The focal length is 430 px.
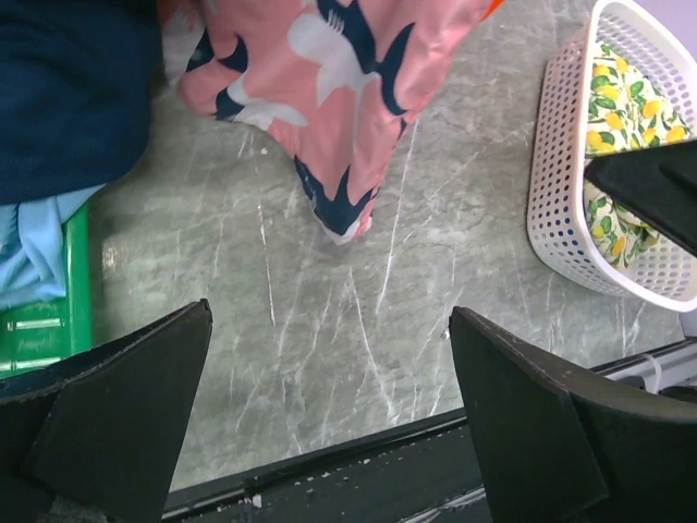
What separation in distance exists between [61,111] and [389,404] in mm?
322

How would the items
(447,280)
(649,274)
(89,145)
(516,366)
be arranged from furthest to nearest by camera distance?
(649,274) > (447,280) > (89,145) > (516,366)

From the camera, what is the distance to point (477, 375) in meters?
0.12

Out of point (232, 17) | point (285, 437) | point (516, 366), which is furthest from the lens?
point (285, 437)

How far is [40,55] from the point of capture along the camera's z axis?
0.19 metres

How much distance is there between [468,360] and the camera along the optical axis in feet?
0.42

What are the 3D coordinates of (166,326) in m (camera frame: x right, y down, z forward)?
(-0.049, 0.017, 0.116)

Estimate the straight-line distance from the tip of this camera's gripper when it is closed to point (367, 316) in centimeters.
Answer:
24.1

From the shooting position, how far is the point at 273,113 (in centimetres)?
33.1

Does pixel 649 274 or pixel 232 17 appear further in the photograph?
pixel 649 274

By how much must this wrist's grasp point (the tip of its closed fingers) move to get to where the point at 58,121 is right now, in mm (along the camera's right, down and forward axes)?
(-135, -87, 57)

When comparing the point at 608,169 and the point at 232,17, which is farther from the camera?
the point at 232,17

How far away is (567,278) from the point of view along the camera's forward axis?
0.51 metres

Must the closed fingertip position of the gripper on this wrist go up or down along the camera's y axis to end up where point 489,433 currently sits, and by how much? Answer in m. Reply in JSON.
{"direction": "down", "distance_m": 0.026}

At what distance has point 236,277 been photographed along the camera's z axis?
341 mm

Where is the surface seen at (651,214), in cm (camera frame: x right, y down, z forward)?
(15.2, -2.5, 21.0)

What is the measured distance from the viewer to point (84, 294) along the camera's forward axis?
24.2 cm

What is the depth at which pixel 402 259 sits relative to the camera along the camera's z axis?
0.41 metres

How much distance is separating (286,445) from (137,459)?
26.1cm

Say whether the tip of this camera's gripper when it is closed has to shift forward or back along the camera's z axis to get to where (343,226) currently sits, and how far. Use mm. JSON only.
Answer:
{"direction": "forward", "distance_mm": 150}

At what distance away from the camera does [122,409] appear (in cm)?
9.2

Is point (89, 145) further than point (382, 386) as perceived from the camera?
No

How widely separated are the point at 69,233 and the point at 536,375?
25.5cm

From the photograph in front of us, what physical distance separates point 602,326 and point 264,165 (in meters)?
0.46

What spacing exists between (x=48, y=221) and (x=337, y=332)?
22.6cm

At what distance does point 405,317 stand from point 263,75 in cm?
24.2

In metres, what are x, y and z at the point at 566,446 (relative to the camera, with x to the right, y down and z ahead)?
(0.037, 0.031, 0.071)
